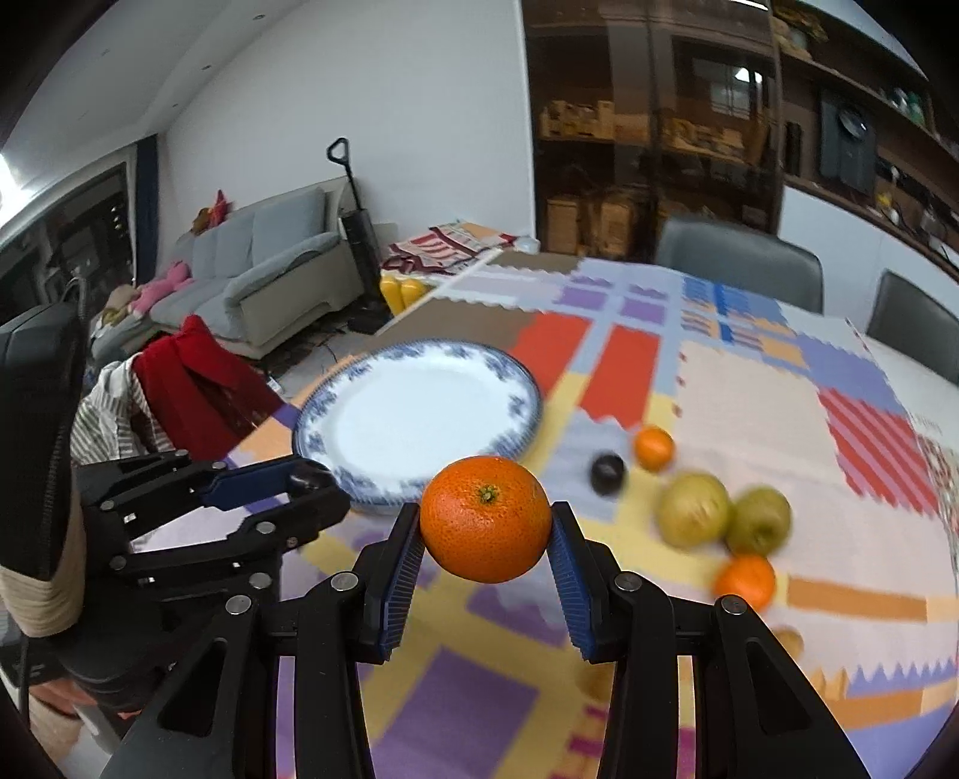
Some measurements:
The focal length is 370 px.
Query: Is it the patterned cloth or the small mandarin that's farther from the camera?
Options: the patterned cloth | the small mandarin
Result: the patterned cloth
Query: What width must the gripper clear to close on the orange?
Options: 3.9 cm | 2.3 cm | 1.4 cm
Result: 3.9 cm
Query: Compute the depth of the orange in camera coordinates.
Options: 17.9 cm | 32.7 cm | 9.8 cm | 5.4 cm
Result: 9.8 cm
